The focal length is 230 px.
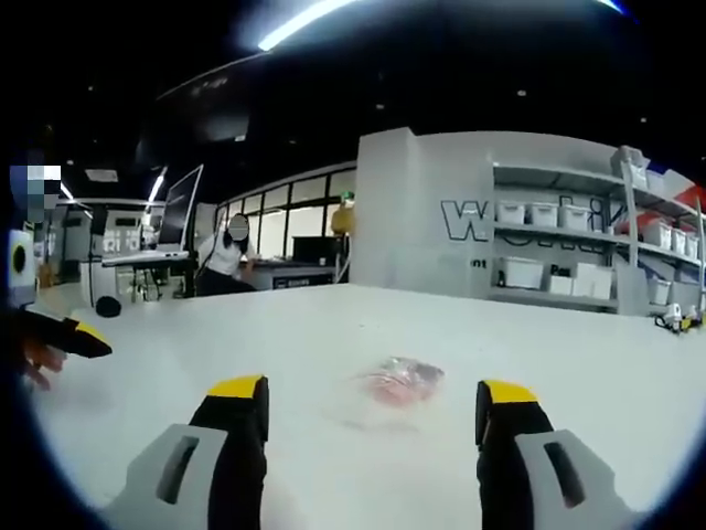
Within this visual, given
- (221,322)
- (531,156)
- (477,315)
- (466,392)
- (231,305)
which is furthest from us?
(531,156)

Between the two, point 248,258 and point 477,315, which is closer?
point 477,315

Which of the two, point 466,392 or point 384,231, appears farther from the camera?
point 384,231

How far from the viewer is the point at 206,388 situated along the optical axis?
0.604 ft

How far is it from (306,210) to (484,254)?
10.982 feet

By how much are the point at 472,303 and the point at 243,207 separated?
574.1 centimetres

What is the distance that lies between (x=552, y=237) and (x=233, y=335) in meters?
2.965

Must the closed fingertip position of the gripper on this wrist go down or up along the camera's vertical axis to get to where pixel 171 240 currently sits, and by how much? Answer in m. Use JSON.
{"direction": "up", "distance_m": 0.161}

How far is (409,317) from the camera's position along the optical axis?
1.874 feet

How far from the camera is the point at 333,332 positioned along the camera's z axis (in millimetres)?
425

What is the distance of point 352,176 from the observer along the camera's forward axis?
3.853 meters

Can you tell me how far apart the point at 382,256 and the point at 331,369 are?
263.7 centimetres

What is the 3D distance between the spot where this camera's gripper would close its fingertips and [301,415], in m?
0.114

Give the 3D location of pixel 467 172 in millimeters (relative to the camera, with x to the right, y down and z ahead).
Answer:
(1230, -1266, 2482)

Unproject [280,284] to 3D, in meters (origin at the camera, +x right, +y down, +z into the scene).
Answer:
(-0.893, 0.092, 2.285)

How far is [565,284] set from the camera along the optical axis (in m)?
1.615

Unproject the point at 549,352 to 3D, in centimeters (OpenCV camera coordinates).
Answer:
(33.3, 14.1, 31.0)

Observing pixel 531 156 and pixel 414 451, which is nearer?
pixel 414 451

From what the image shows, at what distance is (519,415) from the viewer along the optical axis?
0.062 meters

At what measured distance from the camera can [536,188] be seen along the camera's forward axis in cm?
205.2

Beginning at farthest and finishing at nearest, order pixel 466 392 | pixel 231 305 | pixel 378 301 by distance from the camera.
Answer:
pixel 378 301 > pixel 231 305 > pixel 466 392

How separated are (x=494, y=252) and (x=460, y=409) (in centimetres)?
263.8

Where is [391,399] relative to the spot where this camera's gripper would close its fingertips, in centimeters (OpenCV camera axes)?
(1.4, 7.4, 9.1)

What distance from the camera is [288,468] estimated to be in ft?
0.369

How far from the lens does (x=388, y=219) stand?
282.2 centimetres

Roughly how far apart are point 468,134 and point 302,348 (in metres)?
3.186

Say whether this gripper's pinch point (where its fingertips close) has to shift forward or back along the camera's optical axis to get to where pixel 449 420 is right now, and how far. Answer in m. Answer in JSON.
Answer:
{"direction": "forward", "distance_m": 0.051}
